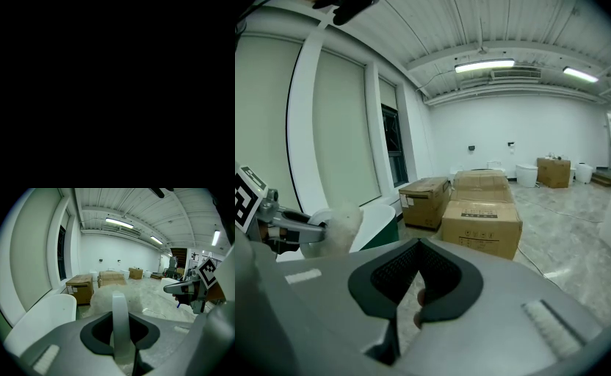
Quick check: how far is the handle located at <119, 318> from point <72, 287>?
(A) 4 ft
(B) 2 ft
Answer: A
I'd like to know the distance between point <150, 282> and point <81, 248>.
(A) 5 ft
(B) 13 ft
(C) 9 ft
(D) 7 ft
Answer: B
Need depth of point <81, 267> from the camera.
(A) 8 ft
(B) 18 ft
Answer: A
Please report the distance between the lens and point <97, 241>.
(A) 8 ft
(B) 4 ft
Answer: A
Ranking the handle located at <119, 318> and point <81, 248> by distance from the camera, which comes out farther?
(A) the handle located at <119, 318>
(B) point <81, 248>
Answer: B
Quick one: depth of point <150, 282>?
(A) 40 ft
(B) 20 ft
(C) 82 ft
(D) 10 ft
Answer: D
Tell me: point <72, 287> or point <136, 276>, which is nearer the camera?
(A) point <136, 276>
(B) point <72, 287>
Answer: B
What's the camera depth reading for point <152, 259>?
(A) 24 ft
(B) 14 ft
Answer: B
